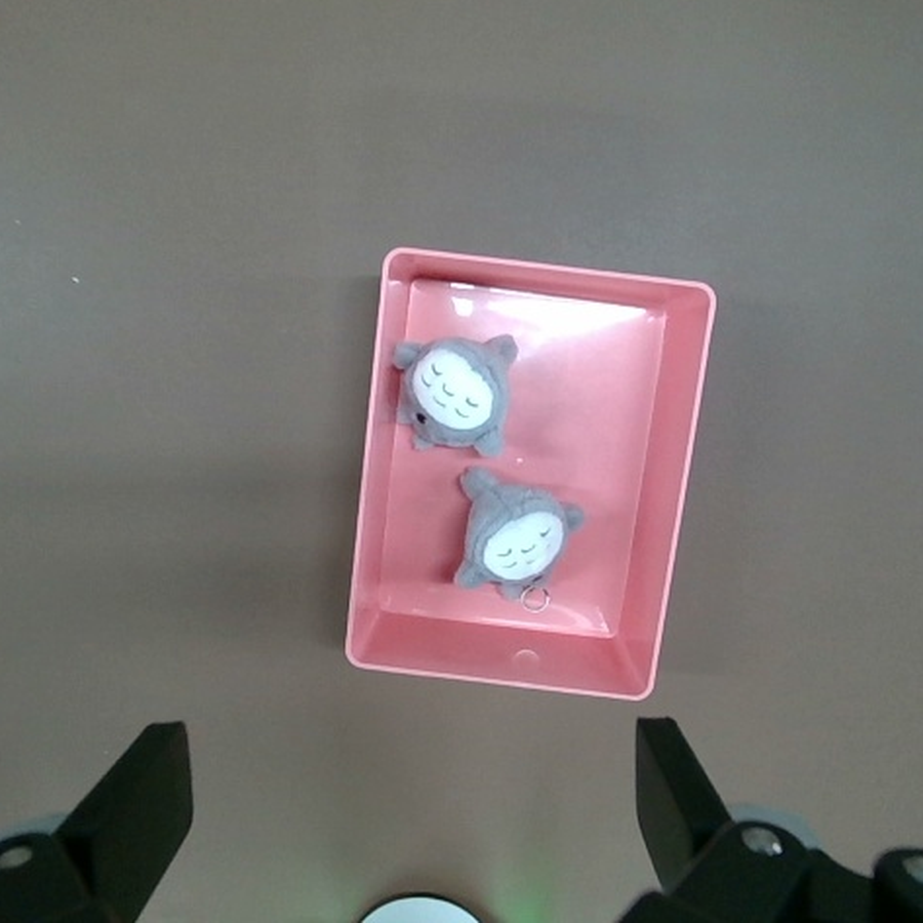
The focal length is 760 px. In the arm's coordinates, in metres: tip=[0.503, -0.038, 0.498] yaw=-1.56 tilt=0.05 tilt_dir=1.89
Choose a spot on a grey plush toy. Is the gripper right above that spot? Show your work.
Grey plush toy: pixel (455, 387)
Where the gripper would land: (474, 449)
Offset right in the image ≈ -0.012 m
Offset up in the image ≈ 0.058 m
Image right, in the arm's axes = (cos(yaw), sin(yaw)) = (cos(-1.56), sin(-1.56)) = (0.011, -1.000)
Image up, in the arm's axes = (-sin(yaw), cos(yaw)) = (1.000, 0.011)
Move = offset right × image right + offset up × image up = -0.012 × (0.011, -1.000) + 0.058 × (1.000, 0.011) = (0.058, 0.013) m
Target = tip + move = (0.503, -0.038) + (0.058, 0.013) = (0.561, -0.025) m
Length of the move = √(0.058² + 0.013²) = 0.059 m
Lined up (within 0.02 m)? 0.059 ≥ 0.02, so no
